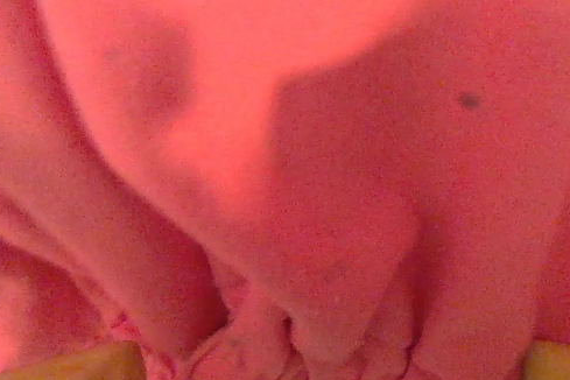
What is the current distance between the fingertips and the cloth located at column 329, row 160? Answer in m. approximately 0.047 m
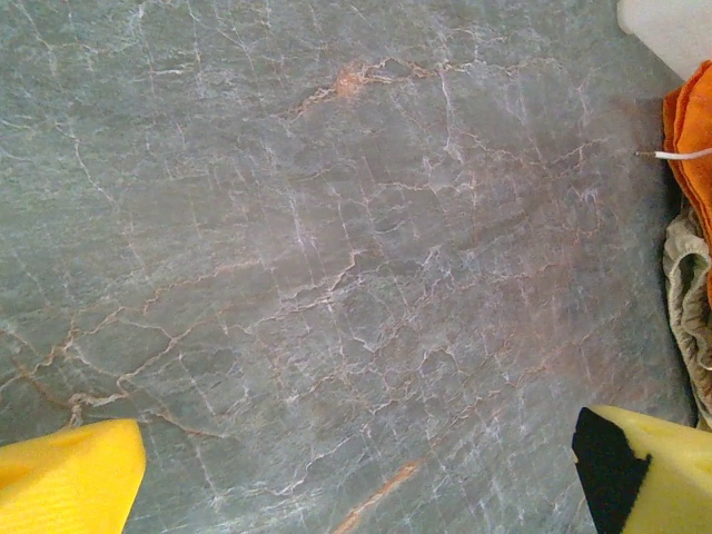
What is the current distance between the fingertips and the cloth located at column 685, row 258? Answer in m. approximately 0.379 m
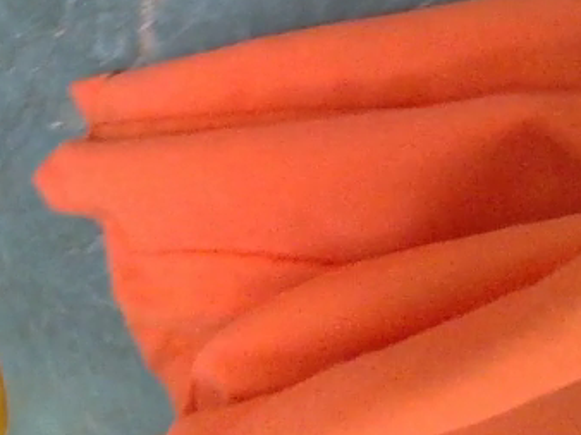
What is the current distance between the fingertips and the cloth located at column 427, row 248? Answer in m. approximately 0.038 m
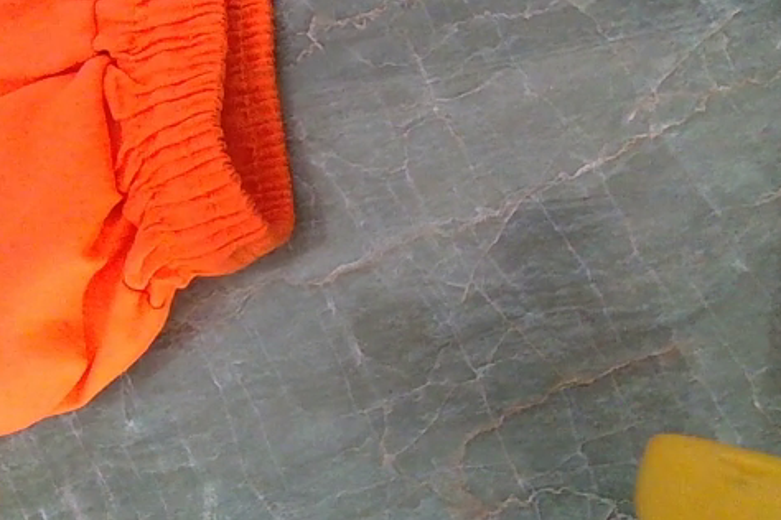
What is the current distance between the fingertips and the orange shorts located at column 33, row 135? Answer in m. approximately 0.140 m
